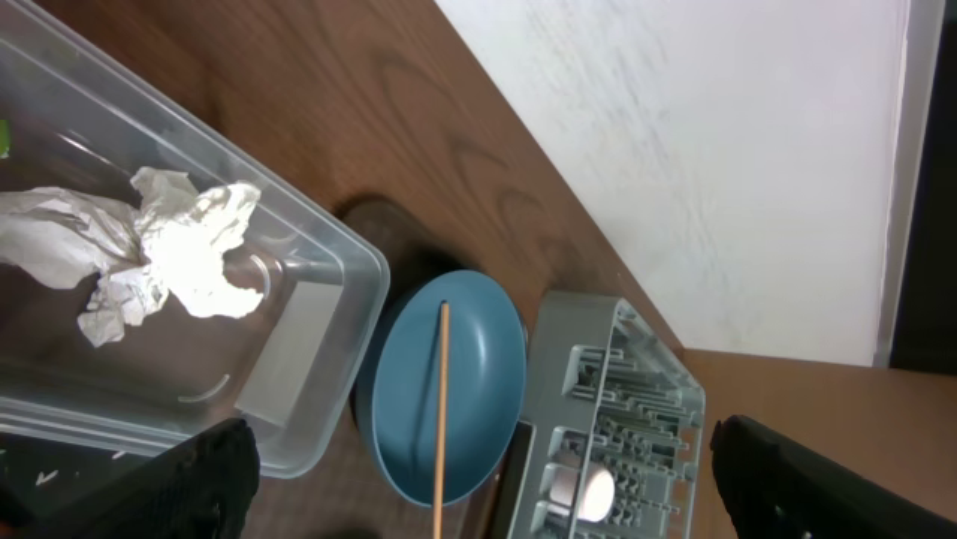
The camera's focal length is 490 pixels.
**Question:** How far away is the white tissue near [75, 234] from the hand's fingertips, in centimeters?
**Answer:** 23.2 cm

